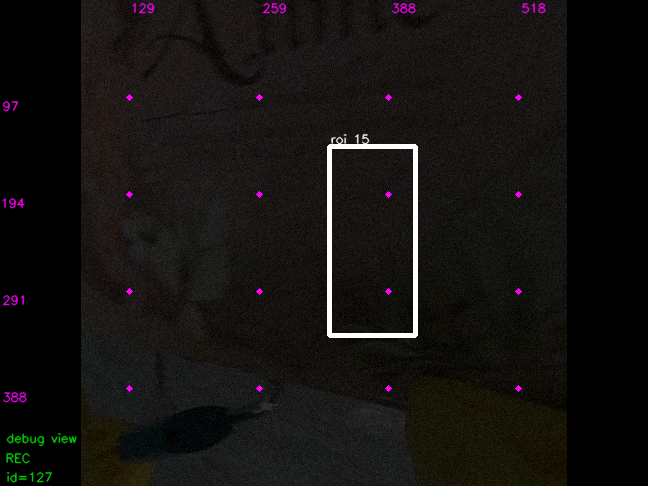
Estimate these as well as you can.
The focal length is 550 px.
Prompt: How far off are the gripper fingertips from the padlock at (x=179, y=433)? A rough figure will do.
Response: approximately 60 millimetres

